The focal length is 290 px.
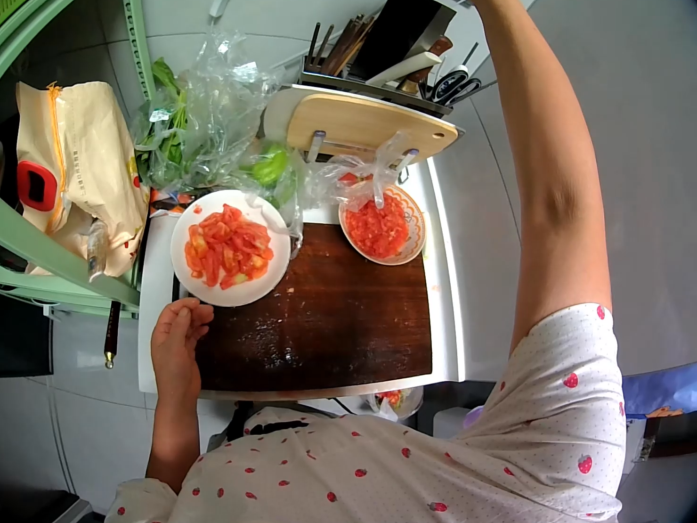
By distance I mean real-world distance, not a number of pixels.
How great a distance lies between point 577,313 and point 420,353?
1.375 feet

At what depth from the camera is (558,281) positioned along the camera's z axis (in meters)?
0.147

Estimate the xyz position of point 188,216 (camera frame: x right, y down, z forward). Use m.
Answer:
(-0.261, -0.073, 0.421)

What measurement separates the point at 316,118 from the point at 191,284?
32.3 cm

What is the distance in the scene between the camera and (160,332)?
270 millimetres

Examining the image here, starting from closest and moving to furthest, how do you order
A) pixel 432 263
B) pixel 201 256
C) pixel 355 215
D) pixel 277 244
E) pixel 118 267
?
1. pixel 118 267
2. pixel 201 256
3. pixel 277 244
4. pixel 355 215
5. pixel 432 263

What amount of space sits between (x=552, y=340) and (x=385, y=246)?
0.400 m

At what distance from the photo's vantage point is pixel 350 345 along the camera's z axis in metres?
0.488

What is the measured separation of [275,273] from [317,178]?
16.5 cm

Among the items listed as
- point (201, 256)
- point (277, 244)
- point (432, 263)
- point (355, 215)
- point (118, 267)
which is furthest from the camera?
point (432, 263)

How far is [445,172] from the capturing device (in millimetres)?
659

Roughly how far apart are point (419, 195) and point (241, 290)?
46.2 centimetres

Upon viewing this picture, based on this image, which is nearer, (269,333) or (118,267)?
(118,267)

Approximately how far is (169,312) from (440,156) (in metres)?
0.665

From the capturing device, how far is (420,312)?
54.8cm

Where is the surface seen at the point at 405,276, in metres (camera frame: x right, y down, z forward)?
(0.112, 0.030, 0.566)

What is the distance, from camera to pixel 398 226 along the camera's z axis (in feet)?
1.837

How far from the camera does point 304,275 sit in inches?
19.59

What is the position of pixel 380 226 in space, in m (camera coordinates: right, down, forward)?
(0.059, -0.063, 0.522)

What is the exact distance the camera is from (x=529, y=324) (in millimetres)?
159

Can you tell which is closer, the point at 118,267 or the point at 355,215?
the point at 118,267

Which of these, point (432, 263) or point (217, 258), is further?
point (432, 263)

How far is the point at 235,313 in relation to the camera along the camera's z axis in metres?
0.435
